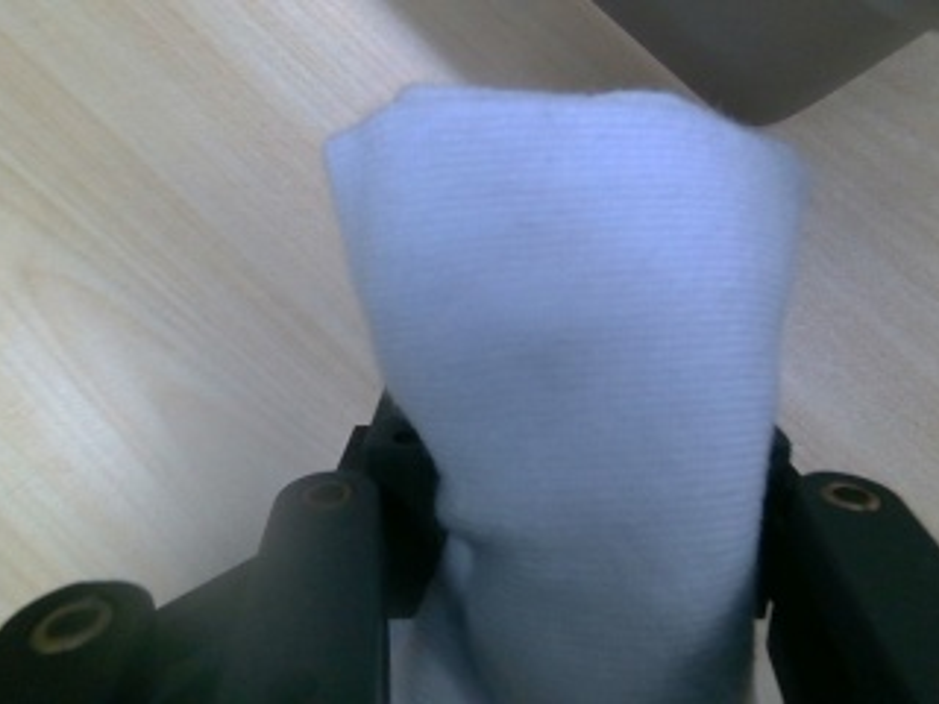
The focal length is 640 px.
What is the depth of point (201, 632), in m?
0.063
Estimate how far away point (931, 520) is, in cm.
13.4
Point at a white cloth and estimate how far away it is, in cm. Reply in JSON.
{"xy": [567, 224], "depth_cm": 6.3}
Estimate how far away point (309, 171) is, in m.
0.141
